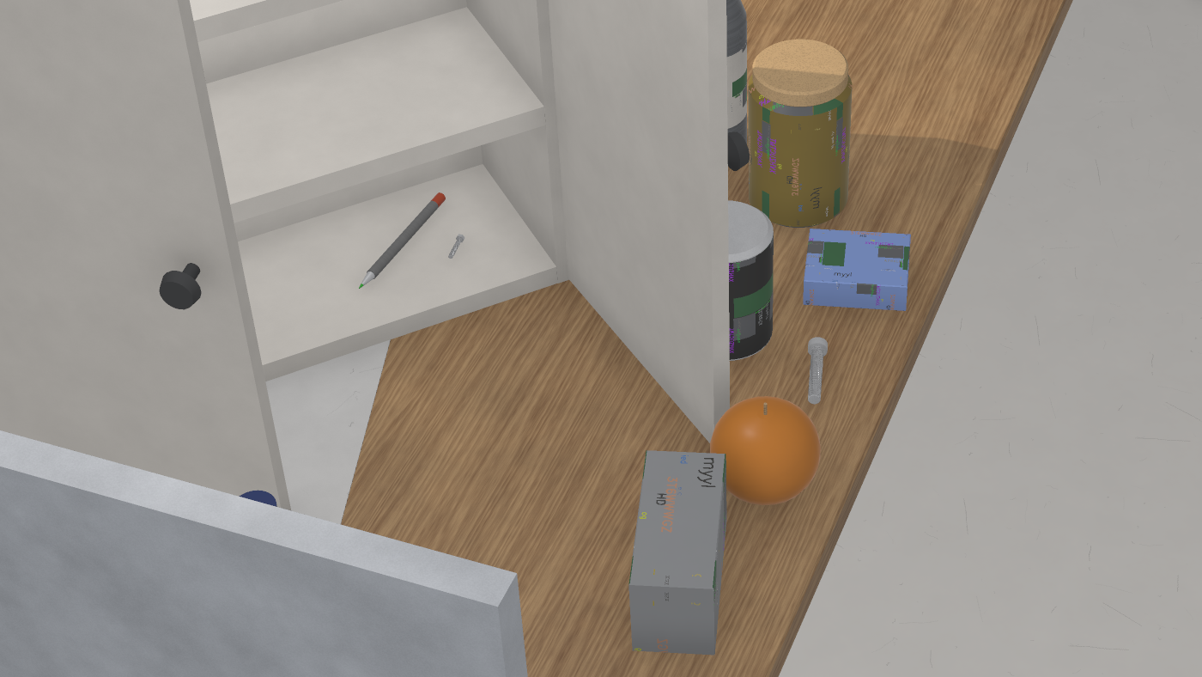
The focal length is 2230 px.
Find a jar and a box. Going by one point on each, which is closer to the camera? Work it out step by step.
Jar: pixel (799, 132), depth: about 181.7 cm
Box: pixel (678, 552), depth: about 152.8 cm
Comparison: 152.8 < 181.7
Answer: box
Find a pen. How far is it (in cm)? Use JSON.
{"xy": [403, 238], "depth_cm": 186.2}
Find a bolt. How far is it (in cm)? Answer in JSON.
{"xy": [816, 368], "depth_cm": 174.3}
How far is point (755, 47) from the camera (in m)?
2.090
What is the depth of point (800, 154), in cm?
183.1
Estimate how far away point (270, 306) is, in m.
1.818
